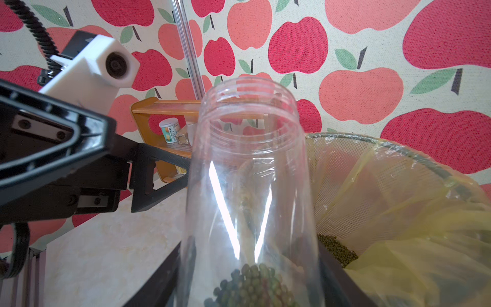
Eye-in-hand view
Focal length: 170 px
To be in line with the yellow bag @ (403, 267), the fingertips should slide 113 mm to the right.
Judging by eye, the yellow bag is 125 mm from the camera.
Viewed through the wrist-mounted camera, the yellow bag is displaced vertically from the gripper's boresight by 41 mm down.
